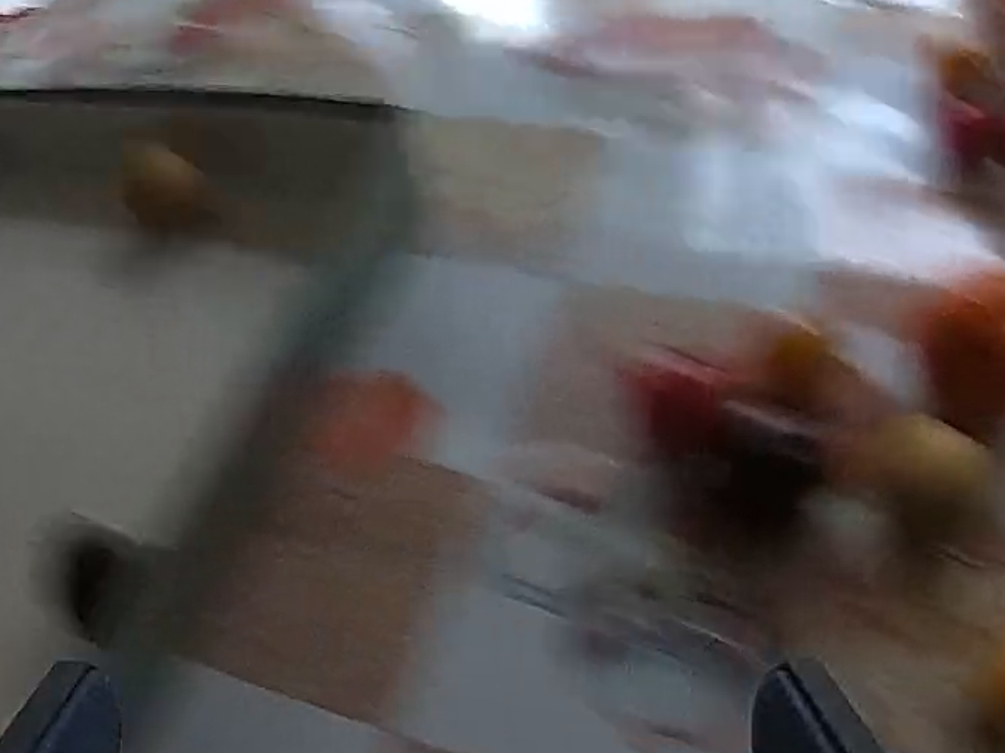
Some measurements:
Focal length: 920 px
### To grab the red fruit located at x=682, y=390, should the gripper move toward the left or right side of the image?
right

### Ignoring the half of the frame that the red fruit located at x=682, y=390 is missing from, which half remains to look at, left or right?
right

